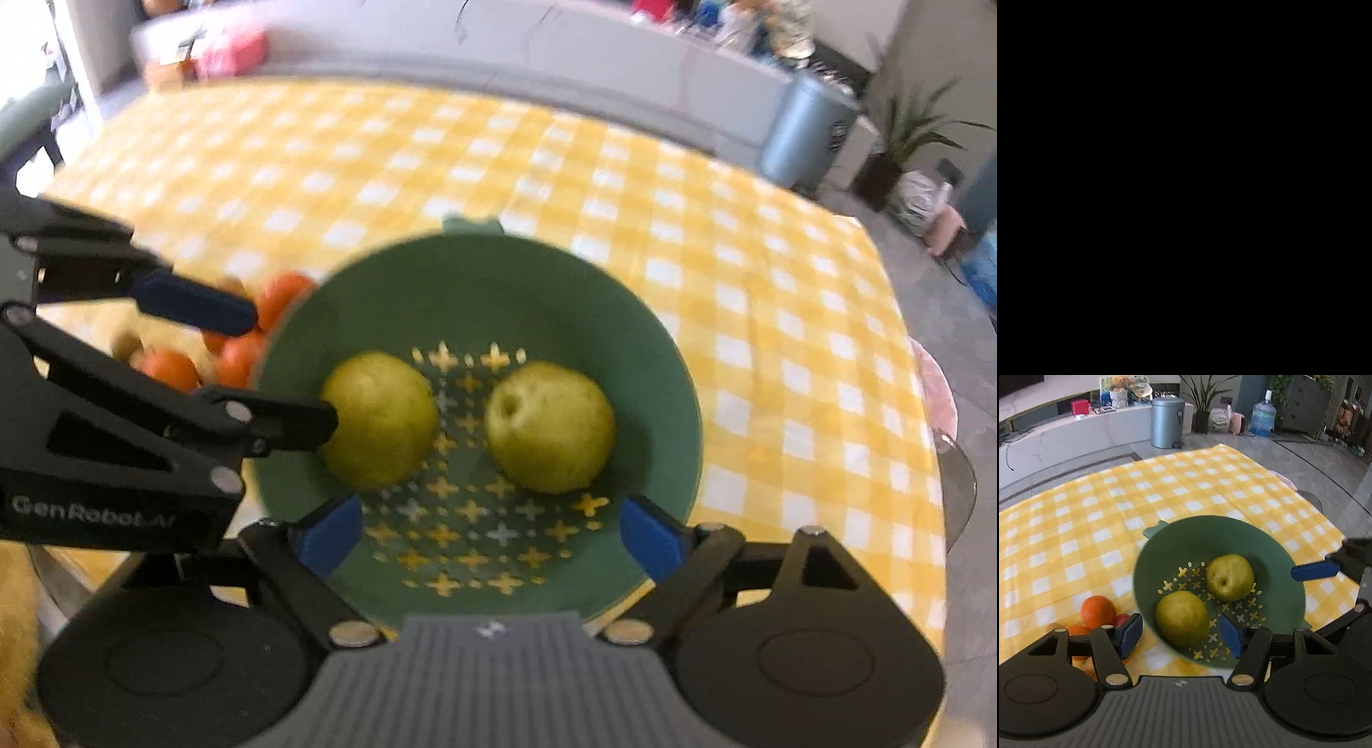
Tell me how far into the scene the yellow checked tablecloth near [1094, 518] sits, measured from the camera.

~38 centimeters

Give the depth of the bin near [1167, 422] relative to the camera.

~135 centimeters

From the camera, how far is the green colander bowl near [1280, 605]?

~26 centimeters

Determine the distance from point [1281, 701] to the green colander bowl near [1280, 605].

~23 centimeters

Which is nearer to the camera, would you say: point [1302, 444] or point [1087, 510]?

point [1087, 510]

